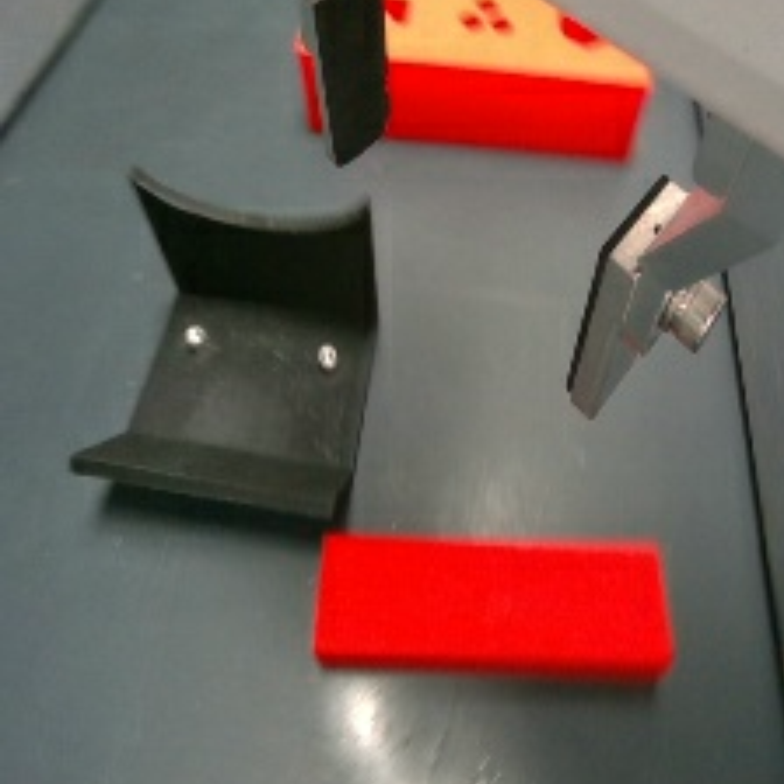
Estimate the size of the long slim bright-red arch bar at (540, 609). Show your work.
Actual span ≈ 14.8 cm
Opposite edges: (320, 603), (667, 613)
Span in the image = sqrt((667 - 320)^2 + (613 - 603)^2) = 347 px
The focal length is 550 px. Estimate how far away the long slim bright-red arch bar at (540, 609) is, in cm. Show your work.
Distance from the camera = focal length * actual span / span in the image = 550 * 14.8 / 347 = 23.5 cm
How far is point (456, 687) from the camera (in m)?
0.238
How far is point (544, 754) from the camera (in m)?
0.228
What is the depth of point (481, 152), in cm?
38.9
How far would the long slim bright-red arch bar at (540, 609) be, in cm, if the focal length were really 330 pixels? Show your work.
Distance from the camera = focal length * actual span / span in the image = 330 * 14.8 / 347 = 14.1 cm
